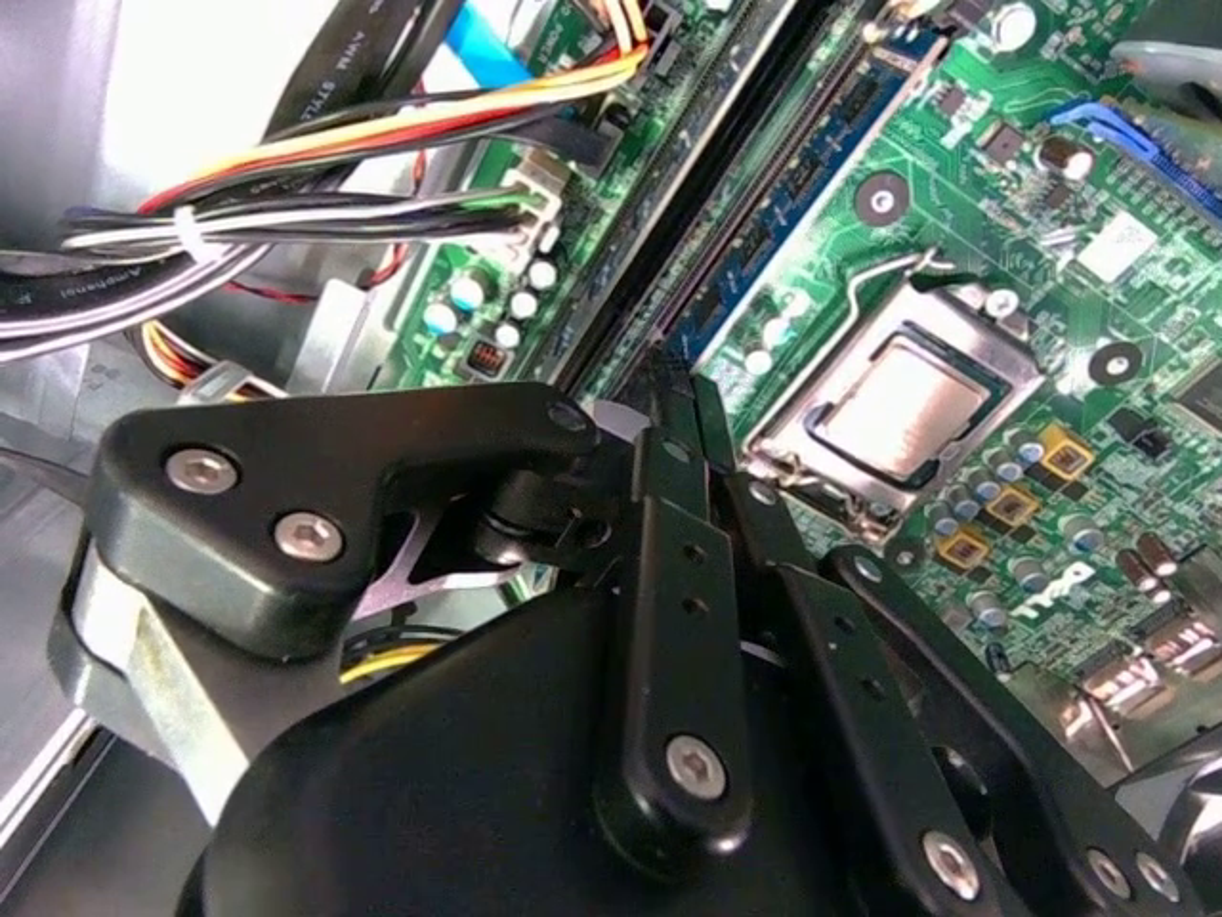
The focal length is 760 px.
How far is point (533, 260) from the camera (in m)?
0.170
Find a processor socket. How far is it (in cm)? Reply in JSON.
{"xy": [881, 421], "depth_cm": 19.2}
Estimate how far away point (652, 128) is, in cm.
16.1
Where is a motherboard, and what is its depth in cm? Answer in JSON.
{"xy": [940, 277], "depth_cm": 17.5}
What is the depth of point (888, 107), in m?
0.155
